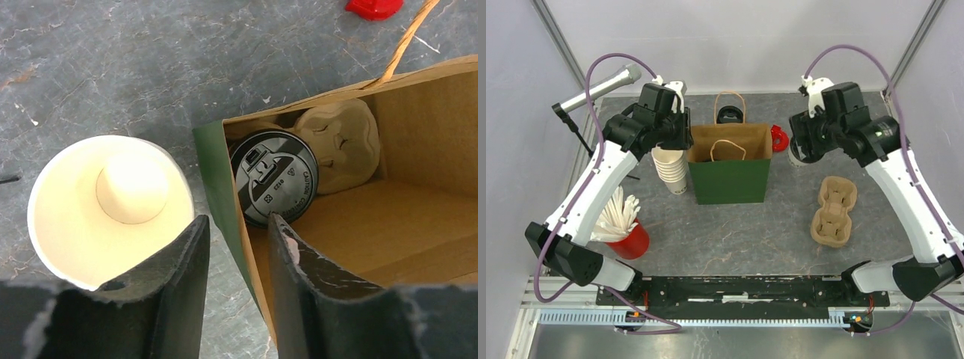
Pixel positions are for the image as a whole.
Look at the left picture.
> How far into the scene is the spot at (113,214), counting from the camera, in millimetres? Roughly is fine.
Approx. 279 millimeters.
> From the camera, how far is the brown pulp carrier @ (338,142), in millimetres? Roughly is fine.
Approx. 402 millimeters.
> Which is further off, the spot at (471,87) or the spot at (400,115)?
The spot at (400,115).
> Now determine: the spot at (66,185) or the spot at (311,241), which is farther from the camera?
The spot at (311,241).
